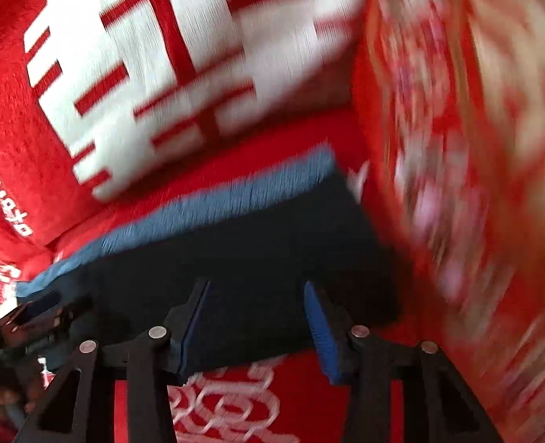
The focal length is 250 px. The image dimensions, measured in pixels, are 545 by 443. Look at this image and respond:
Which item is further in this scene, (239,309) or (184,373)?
(239,309)

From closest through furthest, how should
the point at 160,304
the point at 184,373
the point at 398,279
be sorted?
the point at 184,373
the point at 398,279
the point at 160,304

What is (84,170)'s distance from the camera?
0.243 m

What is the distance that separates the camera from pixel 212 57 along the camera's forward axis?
7.41 inches

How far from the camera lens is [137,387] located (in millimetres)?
47

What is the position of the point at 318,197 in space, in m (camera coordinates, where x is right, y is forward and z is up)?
(0.040, 0.209, 0.021)

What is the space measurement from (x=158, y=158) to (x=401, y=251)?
0.275 meters

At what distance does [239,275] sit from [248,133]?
160 mm

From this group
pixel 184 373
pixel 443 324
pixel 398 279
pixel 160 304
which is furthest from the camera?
pixel 160 304

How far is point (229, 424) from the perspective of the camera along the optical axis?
0.158 m

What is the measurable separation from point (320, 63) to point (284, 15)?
0.210ft

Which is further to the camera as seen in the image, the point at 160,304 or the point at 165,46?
the point at 160,304

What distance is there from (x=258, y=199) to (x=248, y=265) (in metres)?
0.063

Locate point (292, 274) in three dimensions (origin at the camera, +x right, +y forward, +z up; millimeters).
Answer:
(16, 191, -43)

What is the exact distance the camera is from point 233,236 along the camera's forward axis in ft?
0.726

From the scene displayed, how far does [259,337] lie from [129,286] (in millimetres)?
171

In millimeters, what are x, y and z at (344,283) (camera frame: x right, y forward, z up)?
(55, 174, -47)

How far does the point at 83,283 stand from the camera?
0.885 ft

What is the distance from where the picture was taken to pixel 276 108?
0.813 feet

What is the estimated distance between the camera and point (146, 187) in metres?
0.290

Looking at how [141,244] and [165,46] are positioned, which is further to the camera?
[141,244]

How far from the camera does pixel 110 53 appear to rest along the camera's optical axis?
0.155 meters

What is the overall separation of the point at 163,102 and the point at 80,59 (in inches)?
4.49
